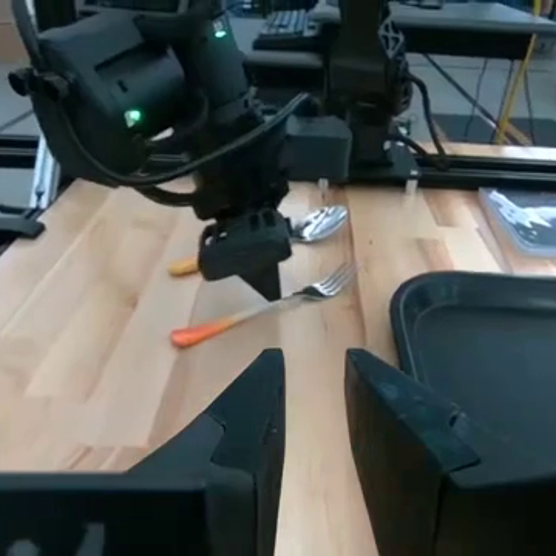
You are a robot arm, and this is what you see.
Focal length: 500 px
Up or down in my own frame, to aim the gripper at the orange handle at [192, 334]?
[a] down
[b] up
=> [a] down
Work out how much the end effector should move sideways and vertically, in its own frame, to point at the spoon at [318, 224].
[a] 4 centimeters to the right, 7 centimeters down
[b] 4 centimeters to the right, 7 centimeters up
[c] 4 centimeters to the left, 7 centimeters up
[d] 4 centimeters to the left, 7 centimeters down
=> [a] 4 centimeters to the right, 7 centimeters down
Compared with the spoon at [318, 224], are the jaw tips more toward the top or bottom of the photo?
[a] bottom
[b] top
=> [a] bottom
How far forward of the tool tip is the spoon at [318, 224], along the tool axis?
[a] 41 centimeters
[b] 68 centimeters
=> [a] 41 centimeters
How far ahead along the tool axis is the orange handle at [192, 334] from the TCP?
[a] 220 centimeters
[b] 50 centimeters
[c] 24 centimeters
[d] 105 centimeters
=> [c] 24 centimeters
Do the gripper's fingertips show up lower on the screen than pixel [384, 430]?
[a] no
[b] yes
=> [a] no
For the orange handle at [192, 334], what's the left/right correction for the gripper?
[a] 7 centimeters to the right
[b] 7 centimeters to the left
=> [b] 7 centimeters to the left
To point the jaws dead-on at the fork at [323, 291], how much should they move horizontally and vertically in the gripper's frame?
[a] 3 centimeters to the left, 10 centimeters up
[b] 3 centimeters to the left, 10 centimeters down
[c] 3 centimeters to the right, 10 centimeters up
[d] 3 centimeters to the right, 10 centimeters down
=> [d] 3 centimeters to the right, 10 centimeters down
